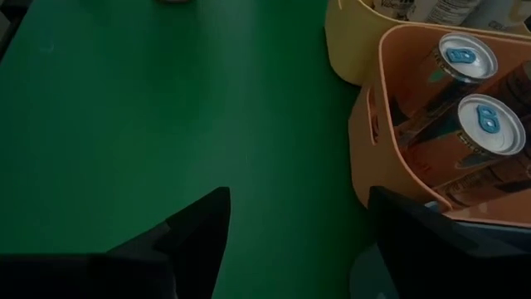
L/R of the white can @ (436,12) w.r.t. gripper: Right
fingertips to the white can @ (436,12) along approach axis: 0.231 meters
